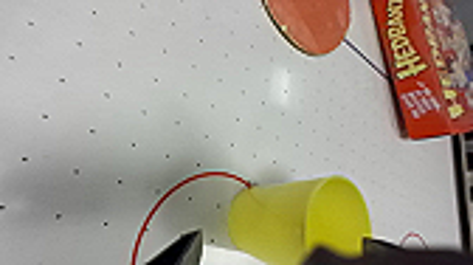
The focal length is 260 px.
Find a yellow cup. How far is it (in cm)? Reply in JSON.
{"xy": [299, 221], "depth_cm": 14.3}
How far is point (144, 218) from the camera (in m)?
0.168
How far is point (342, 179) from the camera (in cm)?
16.6
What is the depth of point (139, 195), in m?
0.168
